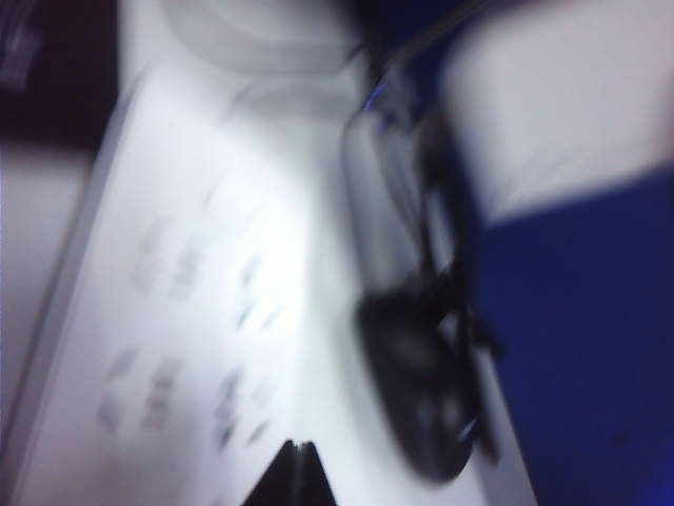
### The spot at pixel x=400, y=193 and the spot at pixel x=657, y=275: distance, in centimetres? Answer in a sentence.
The spot at pixel x=400, y=193 and the spot at pixel x=657, y=275 are 20.4 centimetres apart.

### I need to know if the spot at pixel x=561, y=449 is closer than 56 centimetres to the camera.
Yes

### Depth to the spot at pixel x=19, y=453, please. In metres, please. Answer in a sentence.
The spot at pixel x=19, y=453 has a depth from the camera of 0.147 metres.

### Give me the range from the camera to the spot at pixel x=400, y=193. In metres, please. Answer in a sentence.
Measured from the camera, the spot at pixel x=400, y=193 is 0.375 metres away.

